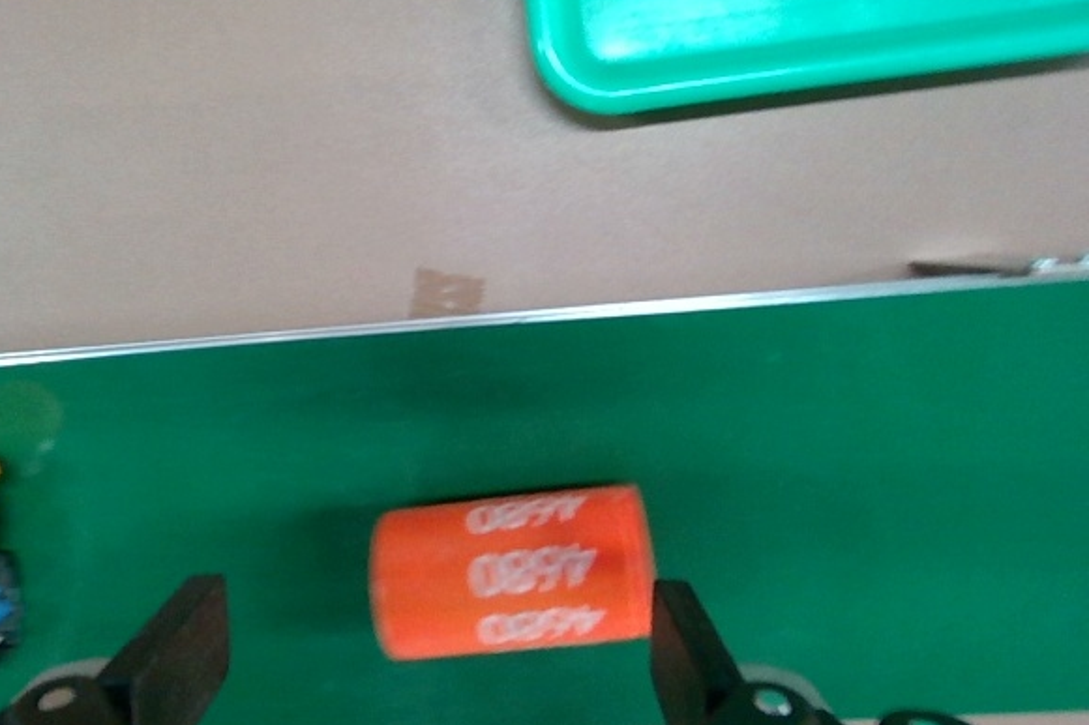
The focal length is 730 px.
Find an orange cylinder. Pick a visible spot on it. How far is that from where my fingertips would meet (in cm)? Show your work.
Where the fingertips would meet: pixel (446, 598), depth ≈ 16.4 cm
Orange cylinder: pixel (512, 574), depth ≈ 20.2 cm
Ahead = object depth - fingertip depth = 20.2 - 16.4 = 3.8 cm
Right of the fingertips ≈ 1.6 cm
Down from the fingertips ≈ 0.7 cm
Straight-line distance = sqrt(ahead^2 + right^2 + down^2) = sqrt(3.8^2 + 1.6^2 + 0.7^2) = 4.2 cm
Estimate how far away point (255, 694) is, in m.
0.256
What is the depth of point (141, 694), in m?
0.114
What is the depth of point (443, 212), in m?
0.298
